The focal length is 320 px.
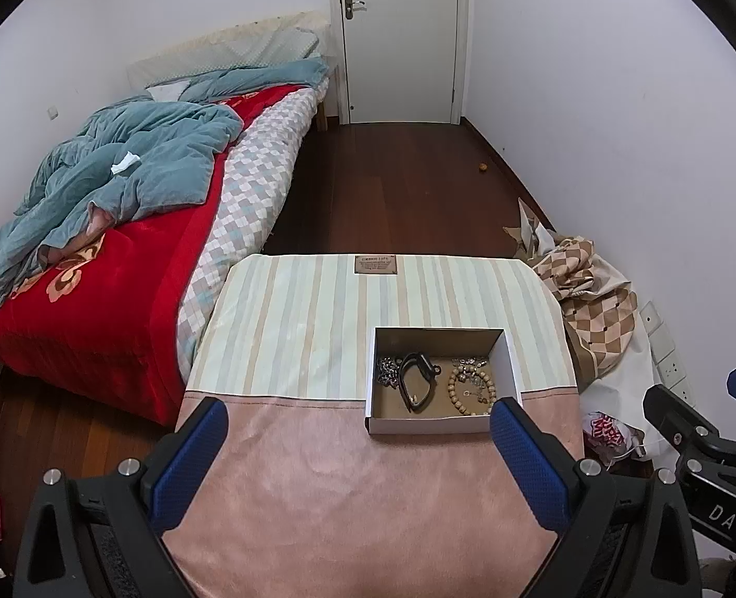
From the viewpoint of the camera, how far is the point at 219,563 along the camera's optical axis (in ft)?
0.85

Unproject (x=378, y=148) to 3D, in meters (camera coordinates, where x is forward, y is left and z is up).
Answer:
(1.872, -0.073, 0.953)

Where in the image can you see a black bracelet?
(416, 380)

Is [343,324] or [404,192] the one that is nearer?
[343,324]

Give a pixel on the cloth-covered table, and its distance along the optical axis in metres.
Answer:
(355, 499), 0.329 metres

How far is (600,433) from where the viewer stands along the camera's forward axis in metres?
0.61

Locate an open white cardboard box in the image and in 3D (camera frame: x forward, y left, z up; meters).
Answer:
(438, 425), at (0.342, -0.082, -0.145)

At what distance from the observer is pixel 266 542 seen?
288mm

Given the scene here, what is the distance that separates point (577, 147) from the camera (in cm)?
95.0

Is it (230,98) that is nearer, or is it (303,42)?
(230,98)

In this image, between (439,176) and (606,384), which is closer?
(606,384)

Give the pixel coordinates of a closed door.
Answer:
(402, 36)

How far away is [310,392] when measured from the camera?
0.42 metres

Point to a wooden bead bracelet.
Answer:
(469, 388)

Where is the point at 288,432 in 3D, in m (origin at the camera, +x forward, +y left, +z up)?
(0.383, 0.104, -0.175)

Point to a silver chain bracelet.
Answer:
[387,370]

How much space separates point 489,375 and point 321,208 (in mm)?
1225

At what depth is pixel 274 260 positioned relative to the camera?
583 mm

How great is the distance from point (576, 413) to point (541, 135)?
1.33 meters

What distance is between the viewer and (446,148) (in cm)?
188.7

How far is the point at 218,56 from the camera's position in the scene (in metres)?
1.54

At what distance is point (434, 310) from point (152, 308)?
472 mm

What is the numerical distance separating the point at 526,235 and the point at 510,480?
0.86m
